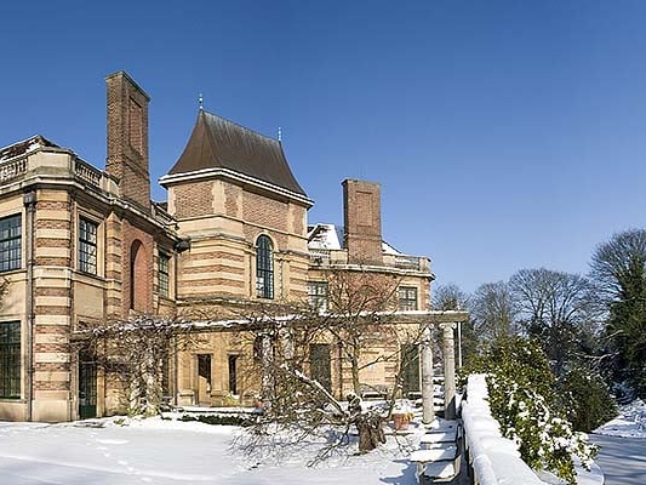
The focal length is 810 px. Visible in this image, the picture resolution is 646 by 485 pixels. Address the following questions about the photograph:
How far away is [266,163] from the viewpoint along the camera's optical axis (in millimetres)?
29444

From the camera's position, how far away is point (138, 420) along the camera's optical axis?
1853 centimetres

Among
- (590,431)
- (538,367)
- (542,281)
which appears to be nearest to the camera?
(538,367)

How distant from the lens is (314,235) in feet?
123

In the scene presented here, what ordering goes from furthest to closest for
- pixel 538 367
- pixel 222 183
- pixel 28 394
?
pixel 222 183 > pixel 538 367 > pixel 28 394

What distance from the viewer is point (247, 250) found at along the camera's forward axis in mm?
27037

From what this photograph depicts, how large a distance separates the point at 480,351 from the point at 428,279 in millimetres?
3922

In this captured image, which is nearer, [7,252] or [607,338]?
[7,252]

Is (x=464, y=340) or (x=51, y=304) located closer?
(x=51, y=304)

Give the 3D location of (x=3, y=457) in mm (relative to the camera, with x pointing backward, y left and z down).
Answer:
(-11985, 4878, 3277)

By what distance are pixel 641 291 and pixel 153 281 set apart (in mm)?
26460

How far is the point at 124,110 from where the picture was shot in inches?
909

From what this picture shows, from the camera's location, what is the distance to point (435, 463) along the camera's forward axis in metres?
10.4

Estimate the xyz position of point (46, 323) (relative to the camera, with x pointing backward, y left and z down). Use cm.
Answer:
(-1829, 640, 186)

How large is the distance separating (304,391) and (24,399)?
27.0ft

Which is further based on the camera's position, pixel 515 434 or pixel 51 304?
pixel 51 304

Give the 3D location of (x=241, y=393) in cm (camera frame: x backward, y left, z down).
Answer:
(-2309, 235, 431)

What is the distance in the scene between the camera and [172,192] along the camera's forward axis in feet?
88.8

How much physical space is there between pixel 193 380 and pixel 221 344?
1.43 metres

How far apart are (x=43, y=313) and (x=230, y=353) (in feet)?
28.3

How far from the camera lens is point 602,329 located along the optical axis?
45.2 m

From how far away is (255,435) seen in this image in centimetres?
1378

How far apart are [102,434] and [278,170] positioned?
15849mm
